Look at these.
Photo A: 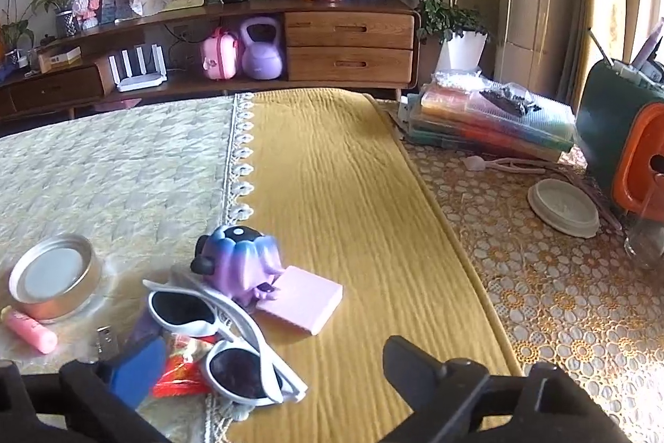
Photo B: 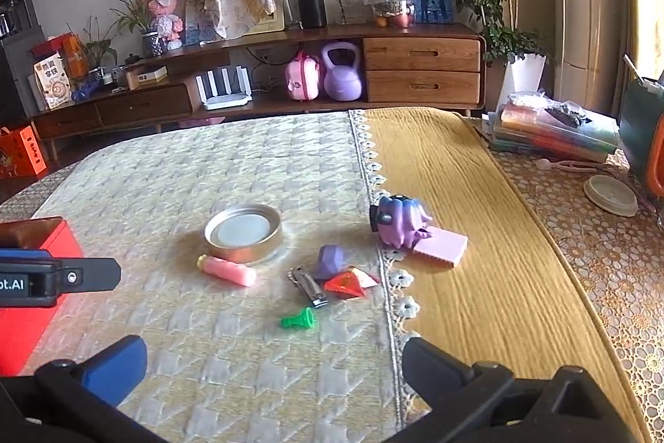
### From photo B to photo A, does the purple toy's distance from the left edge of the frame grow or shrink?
Shrink

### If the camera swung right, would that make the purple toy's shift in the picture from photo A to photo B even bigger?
No

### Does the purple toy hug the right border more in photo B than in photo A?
Yes

